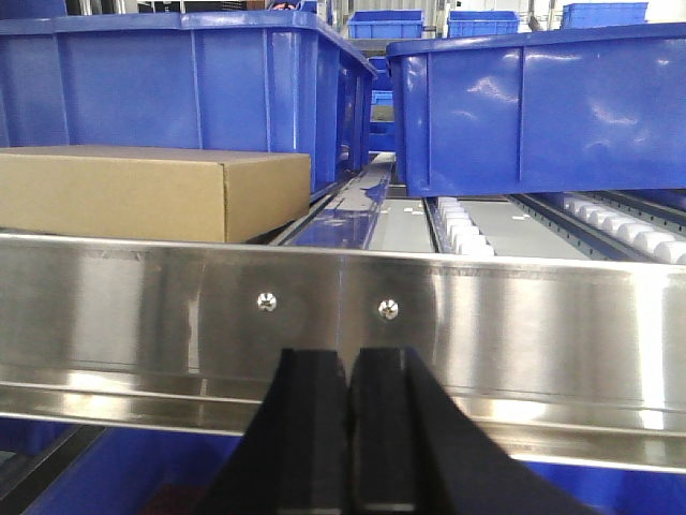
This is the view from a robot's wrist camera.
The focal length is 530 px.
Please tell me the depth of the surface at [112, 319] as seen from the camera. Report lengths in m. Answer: 0.262 m from the camera.
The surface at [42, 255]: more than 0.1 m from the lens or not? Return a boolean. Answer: True
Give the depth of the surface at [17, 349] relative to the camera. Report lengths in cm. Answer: Around 27.0 cm.
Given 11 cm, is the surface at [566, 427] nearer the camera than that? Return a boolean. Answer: False
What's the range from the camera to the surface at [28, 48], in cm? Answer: Maybe 49.4 cm.
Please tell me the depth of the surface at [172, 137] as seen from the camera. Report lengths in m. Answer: 0.502 m, roughly.
